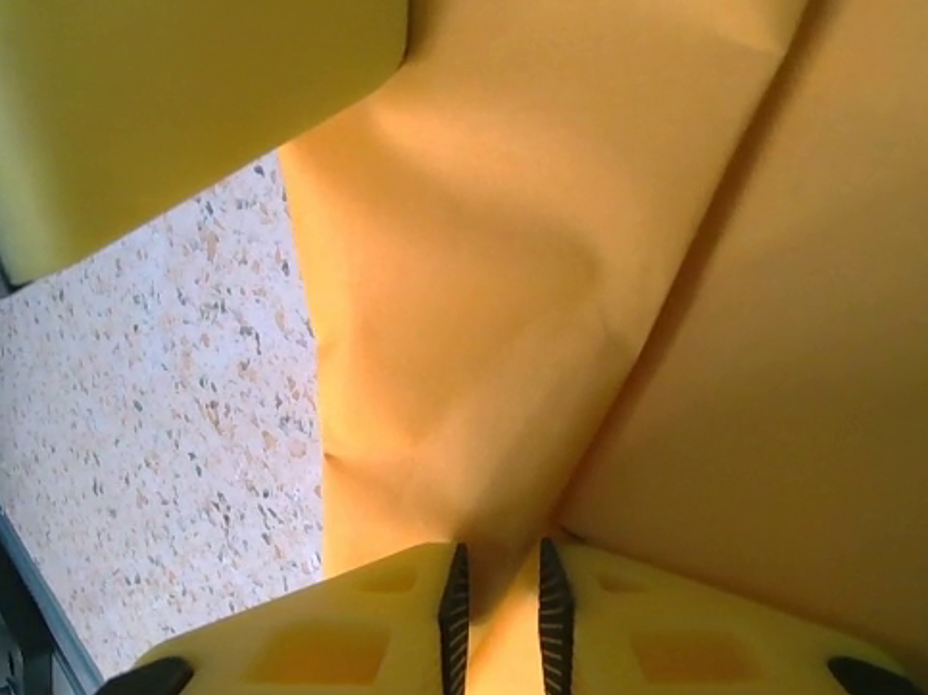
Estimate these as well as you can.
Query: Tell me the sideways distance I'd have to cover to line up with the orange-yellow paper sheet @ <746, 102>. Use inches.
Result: right by 0.8 inches
